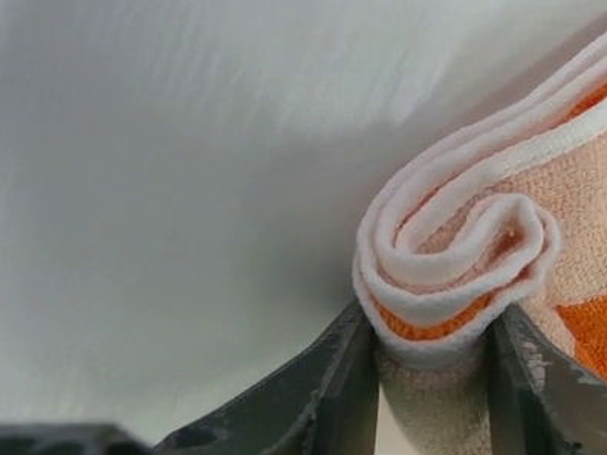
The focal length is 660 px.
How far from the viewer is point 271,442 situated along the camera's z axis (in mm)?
73

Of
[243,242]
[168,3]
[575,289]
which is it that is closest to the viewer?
[168,3]

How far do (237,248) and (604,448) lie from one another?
84 mm

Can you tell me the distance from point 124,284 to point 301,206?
0.115ft

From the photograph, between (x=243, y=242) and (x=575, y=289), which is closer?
(x=243, y=242)

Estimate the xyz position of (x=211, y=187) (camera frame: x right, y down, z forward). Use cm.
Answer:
(-1.6, -0.7, 12.5)

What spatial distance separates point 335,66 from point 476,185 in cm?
3.8

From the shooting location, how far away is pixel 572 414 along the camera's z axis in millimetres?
76

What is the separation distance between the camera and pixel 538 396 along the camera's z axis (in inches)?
3.24

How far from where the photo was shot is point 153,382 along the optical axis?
0.14m

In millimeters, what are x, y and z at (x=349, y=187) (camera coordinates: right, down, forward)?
(10, -8, 136)

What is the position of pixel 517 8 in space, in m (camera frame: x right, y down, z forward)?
(0.046, -0.047, 0.135)

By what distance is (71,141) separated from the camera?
0.11m

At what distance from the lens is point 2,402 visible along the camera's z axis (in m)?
0.13

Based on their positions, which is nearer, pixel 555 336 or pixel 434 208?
pixel 434 208

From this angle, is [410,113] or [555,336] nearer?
[410,113]

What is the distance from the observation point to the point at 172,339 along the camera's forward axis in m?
0.13

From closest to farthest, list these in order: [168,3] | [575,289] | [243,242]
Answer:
[168,3] → [243,242] → [575,289]

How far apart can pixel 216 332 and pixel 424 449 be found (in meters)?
0.05

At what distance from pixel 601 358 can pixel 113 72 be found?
13.4 centimetres

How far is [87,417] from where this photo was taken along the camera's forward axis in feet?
0.44

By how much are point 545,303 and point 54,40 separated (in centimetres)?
11.3

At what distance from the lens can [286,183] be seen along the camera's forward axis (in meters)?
0.13
